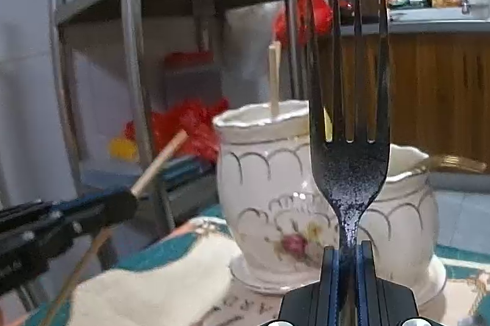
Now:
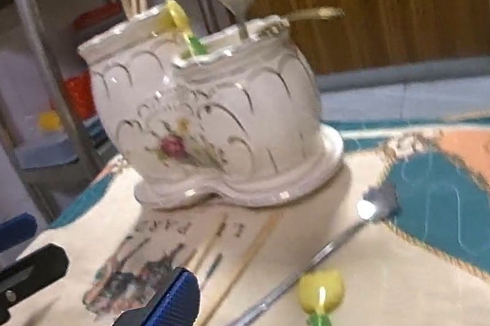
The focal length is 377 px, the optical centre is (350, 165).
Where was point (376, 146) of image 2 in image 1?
[468, 277]
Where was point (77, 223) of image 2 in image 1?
[153, 274]
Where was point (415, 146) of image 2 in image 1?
out of view
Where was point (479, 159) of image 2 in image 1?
out of view
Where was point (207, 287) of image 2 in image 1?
out of view
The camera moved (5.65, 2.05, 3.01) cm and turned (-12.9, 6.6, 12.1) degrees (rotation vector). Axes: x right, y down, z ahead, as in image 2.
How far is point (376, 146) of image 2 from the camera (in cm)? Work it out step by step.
In image 1: (468, 277)
Lens distortion: too large to triangulate
Estimated depth ≈ 29.9 cm
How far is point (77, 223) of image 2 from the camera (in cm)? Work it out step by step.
In image 1: (153, 274)
Lens distortion: too large to triangulate
Estimated depth ≈ 30.1 cm
